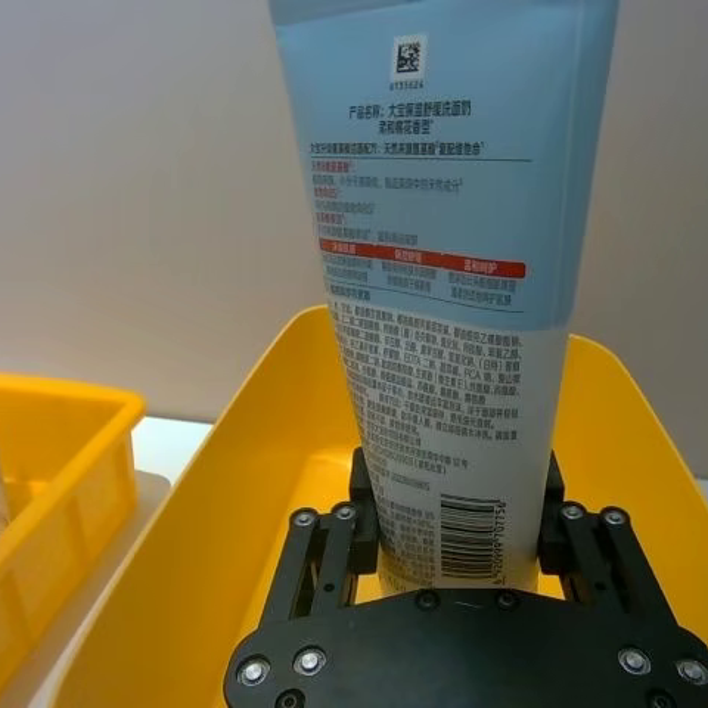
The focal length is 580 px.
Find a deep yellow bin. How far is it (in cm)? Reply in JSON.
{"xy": [58, 431], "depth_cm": 34.3}
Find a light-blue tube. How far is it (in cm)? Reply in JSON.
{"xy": [449, 114], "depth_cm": 10.0}
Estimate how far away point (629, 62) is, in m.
0.33
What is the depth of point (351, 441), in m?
0.42
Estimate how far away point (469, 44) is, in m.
0.10
